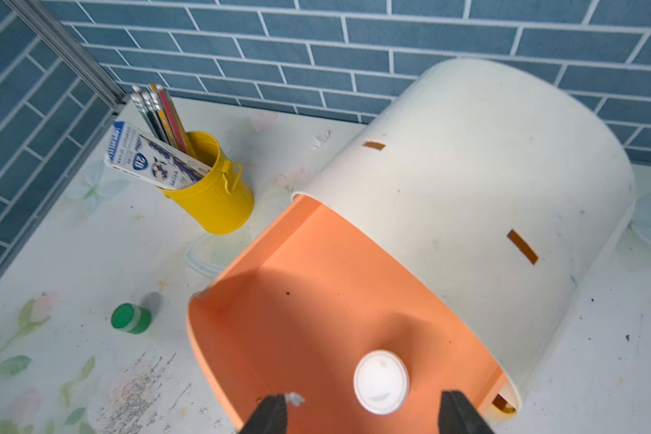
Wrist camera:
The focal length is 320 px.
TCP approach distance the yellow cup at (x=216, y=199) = 341 mm.
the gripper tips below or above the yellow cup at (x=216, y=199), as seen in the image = Below.
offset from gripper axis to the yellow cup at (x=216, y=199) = Left 191 mm / down 84 mm.
